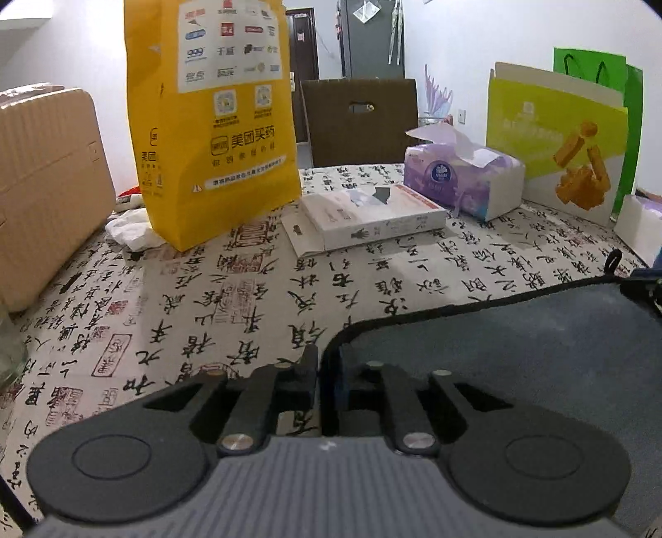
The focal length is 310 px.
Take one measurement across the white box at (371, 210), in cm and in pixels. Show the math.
Physical span ≈ 15.1 cm
Endpoints: (285, 229), (428, 199)
Span in the image = sqrt((428 - 285)^2 + (229 - 199)^2) = 146 px
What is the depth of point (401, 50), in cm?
219.5
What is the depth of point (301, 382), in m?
0.096
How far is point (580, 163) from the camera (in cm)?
28.2
